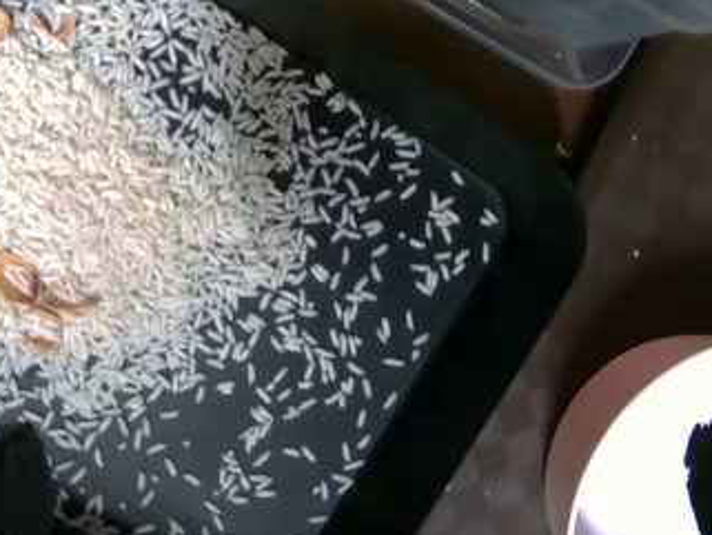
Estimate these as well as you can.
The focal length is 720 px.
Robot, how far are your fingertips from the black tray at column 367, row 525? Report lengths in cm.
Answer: About 15.8 cm.
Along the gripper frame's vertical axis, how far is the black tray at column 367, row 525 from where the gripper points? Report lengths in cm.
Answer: Down by 12.6 cm.
